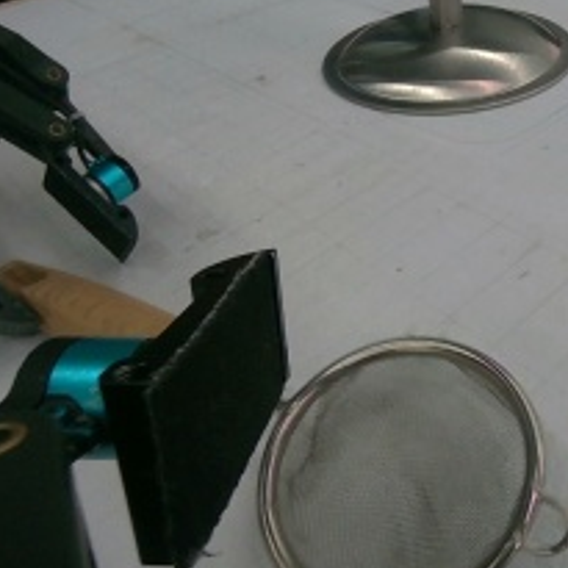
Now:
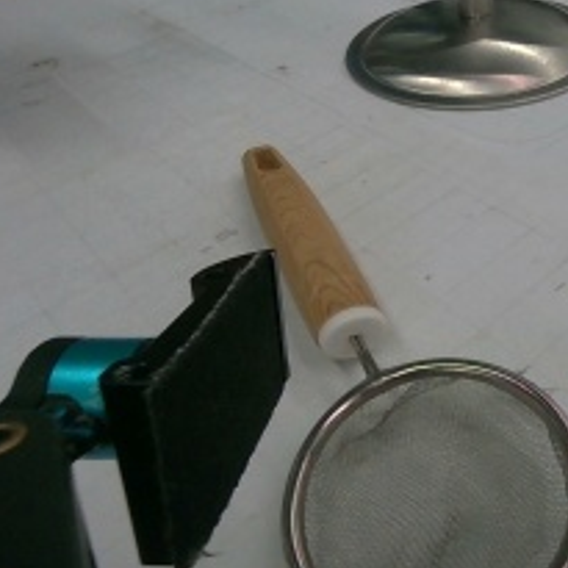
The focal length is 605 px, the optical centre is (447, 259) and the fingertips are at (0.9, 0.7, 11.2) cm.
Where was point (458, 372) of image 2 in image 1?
[427, 352]
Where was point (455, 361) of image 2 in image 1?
[425, 340]
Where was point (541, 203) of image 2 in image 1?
[507, 199]
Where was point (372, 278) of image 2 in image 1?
[346, 271]
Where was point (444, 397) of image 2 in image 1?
[413, 376]
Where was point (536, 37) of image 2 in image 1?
[505, 45]
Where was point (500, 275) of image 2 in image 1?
[467, 265]
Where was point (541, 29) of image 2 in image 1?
[510, 37]
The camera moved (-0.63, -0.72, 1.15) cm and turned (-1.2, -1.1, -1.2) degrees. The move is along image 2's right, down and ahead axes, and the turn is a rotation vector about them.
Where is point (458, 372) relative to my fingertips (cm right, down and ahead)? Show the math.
In image 1: (427, 352)
Lens distortion: small
With the camera's turn undone = (427, 352) rotated by (1.2, 1.1, 1.2) degrees = (437, 339)
Parallax in y = 339 − 372 = -33 px
Pixels from centre = 339 − 259 = 80 px
Depth = (focal length × move down − pixels from centre × move ahead) ÷ parallax = (605 × (-0.72) − 80 × 1.15) ÷ (-33) = (-435.6 − 92) ÷ (-33) = -527.6 ÷ (-33) = 16.0 cm
Right of the camera = (x − centre x) × depth ÷ focal length = (458 − 447) × 16.0 ÷ 605 = 0.3 cm
Down from the camera = (y − centre y) × depth ÷ focal length = (372 − 259) × 16.0 ÷ 605 = 3.0 cm
Offset = (right, down, depth) − fingertips = (0.3, 3.0, 16.0) − (0.9, 0.7, 11.2) = (-0.6, 2.3, 4.8) cm
Between the fingers? no
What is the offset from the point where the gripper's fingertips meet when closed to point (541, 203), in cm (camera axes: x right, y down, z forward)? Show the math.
In image 1: (507, 199)
Lens distortion: small
With the camera's turn undone = (507, 199) rotated by (1.2, 1.1, 1.2) degrees = (520, 187)
Parallax in x = 520 − 541 = -21 px
Pixels from centre = 520 − 447 = 73 px
Depth = (focal length × move right − pixels from centre × move ahead) ÷ parallax = (605 × (-0.63) − 73 × 1.15) ÷ (-21) = (-381.15 − 83.95) ÷ (-21) = -465.1 ÷ (-21) = 22.1 cm
Right of the camera = (x − centre x) × depth ÷ focal length = (541 − 447) × 22.1 ÷ 605 = 3.4 cm
Down from the camera = (y − centre y) × depth ÷ focal length = (203 − 259) × 22.1 ÷ 605 = -2.0 cm
Offset = (right, down, depth) − fingertips = (3.4, -2.0, 22.1) − (0.9, 0.7, 11.2) = (2.5, -2.7, 10.9) cm
Between the fingers? no
